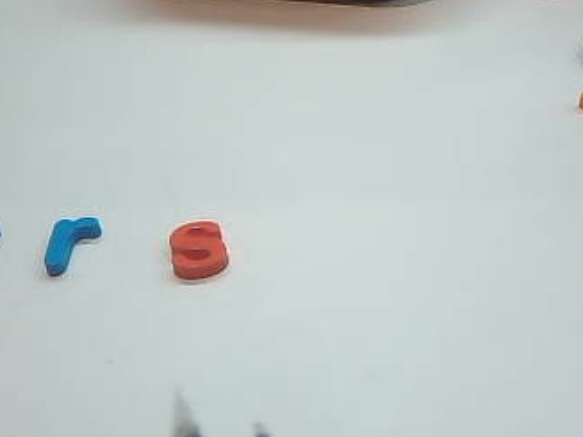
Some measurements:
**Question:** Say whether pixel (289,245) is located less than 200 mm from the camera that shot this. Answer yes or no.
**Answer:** no

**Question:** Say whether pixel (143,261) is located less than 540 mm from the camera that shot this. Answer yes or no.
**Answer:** yes

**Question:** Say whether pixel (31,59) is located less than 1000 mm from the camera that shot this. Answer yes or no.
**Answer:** yes

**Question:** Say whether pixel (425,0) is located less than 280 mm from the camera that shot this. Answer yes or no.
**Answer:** no

